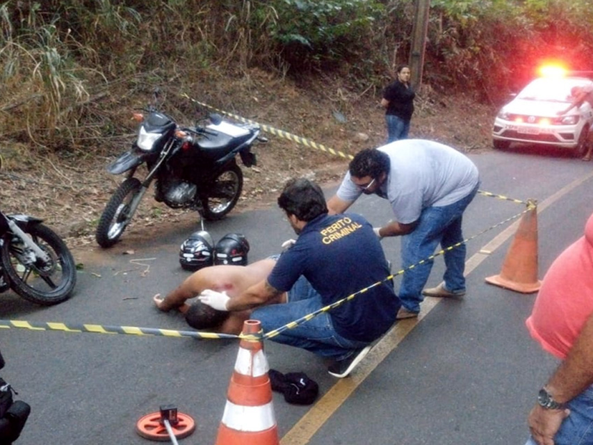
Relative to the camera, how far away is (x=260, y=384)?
313 centimetres

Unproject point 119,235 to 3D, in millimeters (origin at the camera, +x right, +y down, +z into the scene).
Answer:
(-1706, 124, 7088)

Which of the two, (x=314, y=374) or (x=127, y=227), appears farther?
(x=127, y=227)

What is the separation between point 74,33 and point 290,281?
8045mm

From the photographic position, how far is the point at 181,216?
852cm

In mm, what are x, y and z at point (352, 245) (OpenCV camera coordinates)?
(326, 135, 4248)

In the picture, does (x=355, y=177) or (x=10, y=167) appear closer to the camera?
(x=355, y=177)

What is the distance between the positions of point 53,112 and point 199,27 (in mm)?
4333

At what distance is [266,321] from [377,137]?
34.3 ft

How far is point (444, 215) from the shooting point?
5394 mm

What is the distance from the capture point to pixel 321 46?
15.2 metres

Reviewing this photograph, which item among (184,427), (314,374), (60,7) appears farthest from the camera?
(60,7)

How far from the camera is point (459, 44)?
67.1 ft

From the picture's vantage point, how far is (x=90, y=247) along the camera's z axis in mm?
7067

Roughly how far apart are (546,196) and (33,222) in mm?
7670

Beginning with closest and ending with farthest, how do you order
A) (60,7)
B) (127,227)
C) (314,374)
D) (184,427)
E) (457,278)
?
(184,427) < (314,374) < (457,278) < (127,227) < (60,7)

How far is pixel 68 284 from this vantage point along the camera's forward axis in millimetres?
5718

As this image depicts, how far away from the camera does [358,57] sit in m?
16.5

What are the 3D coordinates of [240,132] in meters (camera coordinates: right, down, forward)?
(-0.64, -1.02, 8.33)

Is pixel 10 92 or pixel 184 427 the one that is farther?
pixel 10 92

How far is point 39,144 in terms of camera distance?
350 inches

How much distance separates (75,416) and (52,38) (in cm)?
718

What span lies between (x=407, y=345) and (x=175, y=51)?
329 inches
